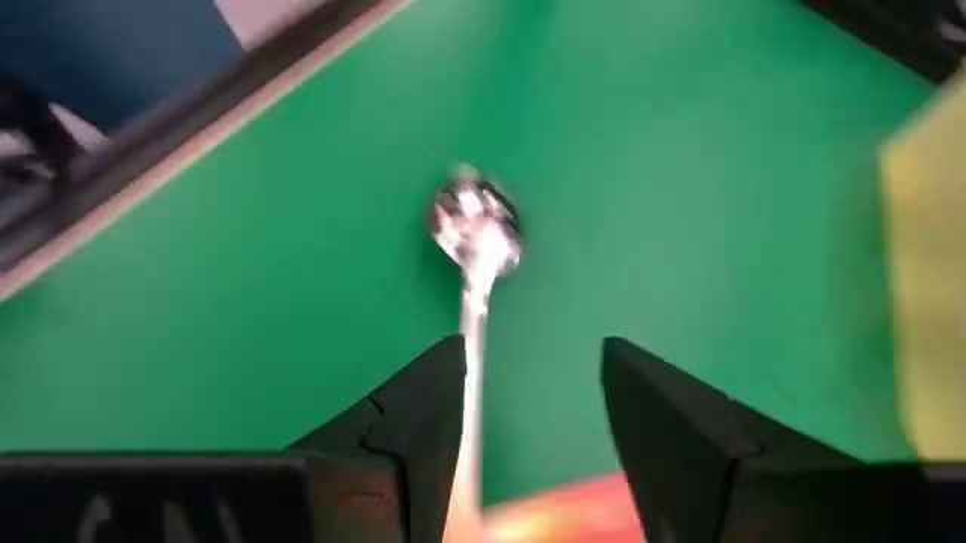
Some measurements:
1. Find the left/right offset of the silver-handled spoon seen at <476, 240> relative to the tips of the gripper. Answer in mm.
left 14 mm
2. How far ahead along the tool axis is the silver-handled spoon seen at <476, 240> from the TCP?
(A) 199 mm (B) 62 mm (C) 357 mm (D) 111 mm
B
